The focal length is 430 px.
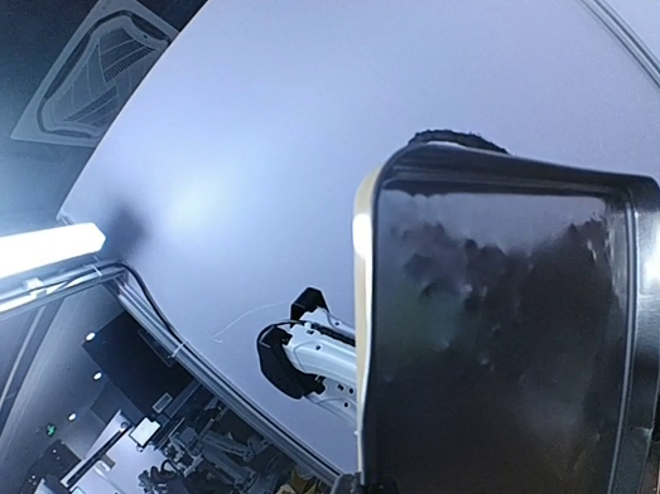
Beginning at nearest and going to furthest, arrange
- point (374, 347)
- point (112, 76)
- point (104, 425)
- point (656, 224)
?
1. point (374, 347)
2. point (656, 224)
3. point (112, 76)
4. point (104, 425)

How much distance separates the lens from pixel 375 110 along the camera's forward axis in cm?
69.1

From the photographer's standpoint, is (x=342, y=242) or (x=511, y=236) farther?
(x=342, y=242)

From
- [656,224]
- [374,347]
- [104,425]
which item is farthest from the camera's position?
[104,425]

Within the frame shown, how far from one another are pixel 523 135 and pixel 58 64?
2.14 m

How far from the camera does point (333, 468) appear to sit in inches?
30.64

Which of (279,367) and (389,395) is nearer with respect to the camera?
(389,395)

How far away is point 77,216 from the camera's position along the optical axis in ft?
2.58

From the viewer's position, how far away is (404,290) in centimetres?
9.4

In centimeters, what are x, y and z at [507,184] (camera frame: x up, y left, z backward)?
(1.6, -4.4, -10.0)

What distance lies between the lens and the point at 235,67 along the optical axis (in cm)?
71.1

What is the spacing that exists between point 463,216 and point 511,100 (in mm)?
673

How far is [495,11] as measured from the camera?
0.64 m

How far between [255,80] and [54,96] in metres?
1.82

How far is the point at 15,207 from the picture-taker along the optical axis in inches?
82.50

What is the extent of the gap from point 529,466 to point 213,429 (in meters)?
1.35

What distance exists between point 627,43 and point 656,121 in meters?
0.16

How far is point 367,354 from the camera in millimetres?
92

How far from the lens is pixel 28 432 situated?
3.57 metres

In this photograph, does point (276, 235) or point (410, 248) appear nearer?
point (410, 248)

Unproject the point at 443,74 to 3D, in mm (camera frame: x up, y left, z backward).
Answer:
(294, -188, -670)

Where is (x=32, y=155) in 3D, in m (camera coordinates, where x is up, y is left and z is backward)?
(0.520, 1.670, -1.970)

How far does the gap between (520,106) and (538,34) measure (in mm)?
147
